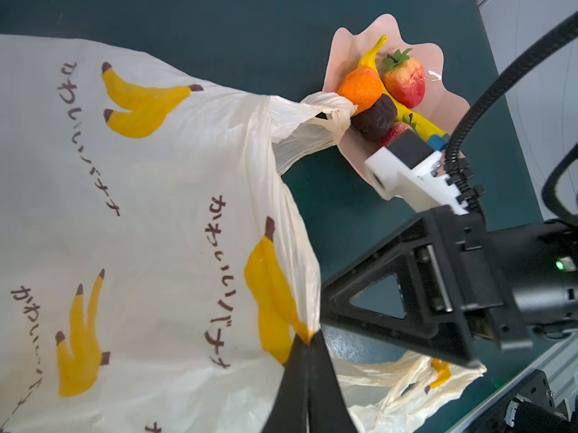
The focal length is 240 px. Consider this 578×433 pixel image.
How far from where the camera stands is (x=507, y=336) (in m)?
0.103

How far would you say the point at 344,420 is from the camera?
0.058 m

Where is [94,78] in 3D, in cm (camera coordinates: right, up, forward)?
(-11.1, 7.4, 14.8)

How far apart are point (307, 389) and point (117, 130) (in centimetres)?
15.4

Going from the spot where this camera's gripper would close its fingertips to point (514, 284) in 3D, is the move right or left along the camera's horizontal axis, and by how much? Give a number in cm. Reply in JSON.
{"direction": "right", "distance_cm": 11.5}

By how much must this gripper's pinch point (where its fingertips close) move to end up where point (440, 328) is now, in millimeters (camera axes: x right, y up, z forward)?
(70, -3, 24)

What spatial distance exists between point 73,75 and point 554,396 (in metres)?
0.777

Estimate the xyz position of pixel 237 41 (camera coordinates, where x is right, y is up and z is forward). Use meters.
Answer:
(-0.068, 0.221, 0.333)

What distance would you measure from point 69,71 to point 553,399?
30.67 inches

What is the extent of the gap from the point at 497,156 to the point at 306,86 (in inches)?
16.91

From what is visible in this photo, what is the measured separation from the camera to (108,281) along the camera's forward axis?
0.525 ft

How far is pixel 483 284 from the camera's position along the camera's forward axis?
11.2cm

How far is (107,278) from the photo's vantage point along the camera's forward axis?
16.1 centimetres

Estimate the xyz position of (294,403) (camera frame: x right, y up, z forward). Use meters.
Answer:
(0.002, -0.045, 0.064)

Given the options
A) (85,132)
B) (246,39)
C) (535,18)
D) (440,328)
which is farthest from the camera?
(535,18)

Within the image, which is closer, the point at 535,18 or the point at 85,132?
the point at 85,132

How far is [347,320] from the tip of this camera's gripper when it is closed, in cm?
4.9

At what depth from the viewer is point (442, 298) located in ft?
0.382

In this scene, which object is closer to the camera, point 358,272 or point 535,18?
point 358,272

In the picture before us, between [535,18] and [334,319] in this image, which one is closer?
[334,319]

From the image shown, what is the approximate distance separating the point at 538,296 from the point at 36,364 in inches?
11.62

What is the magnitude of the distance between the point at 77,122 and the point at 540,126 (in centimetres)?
77.7

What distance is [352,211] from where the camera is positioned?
349 mm

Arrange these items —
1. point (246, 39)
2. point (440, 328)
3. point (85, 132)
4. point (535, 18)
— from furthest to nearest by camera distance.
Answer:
1. point (535, 18)
2. point (246, 39)
3. point (85, 132)
4. point (440, 328)

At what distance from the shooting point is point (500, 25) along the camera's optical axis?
52.7cm

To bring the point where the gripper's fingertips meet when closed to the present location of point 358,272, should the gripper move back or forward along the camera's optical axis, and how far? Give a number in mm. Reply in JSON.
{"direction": "forward", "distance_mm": 43}

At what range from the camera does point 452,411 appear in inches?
13.68
